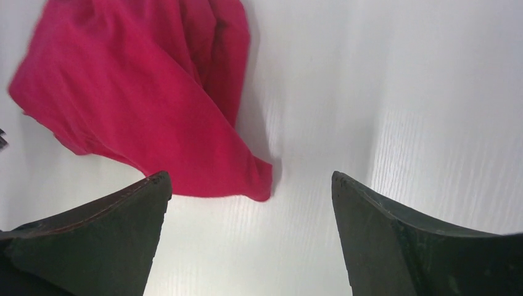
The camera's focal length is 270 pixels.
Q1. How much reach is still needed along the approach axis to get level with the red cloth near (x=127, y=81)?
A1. Approx. 87 millimeters.

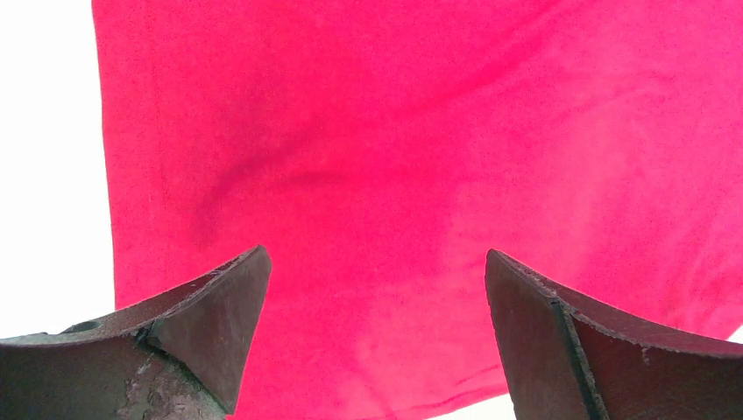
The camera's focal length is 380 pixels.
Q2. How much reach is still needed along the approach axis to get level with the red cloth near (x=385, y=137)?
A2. Approx. 89 millimeters.

